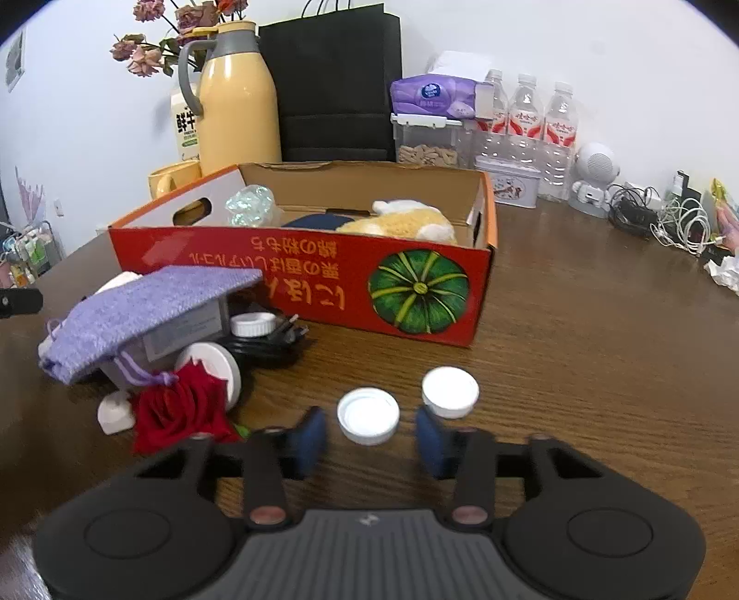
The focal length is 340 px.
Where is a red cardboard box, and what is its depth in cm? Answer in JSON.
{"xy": [409, 288], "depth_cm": 19.8}
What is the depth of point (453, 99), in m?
0.40
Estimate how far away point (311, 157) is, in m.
0.55
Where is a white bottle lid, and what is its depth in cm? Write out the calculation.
Location: (450, 390)
Edges: (421, 392), (479, 392)
Size in the image = 479 - 421 = 58 px
Actual size ≈ 3.1 cm
Distance from the camera = focal length * actual size / size in the image = 340 * 3.1 / 58 = 18.2 cm
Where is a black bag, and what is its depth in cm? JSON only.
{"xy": [335, 65], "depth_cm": 43.6}
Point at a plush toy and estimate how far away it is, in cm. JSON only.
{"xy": [409, 219], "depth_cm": 24.1}
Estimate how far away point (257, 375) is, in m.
0.20
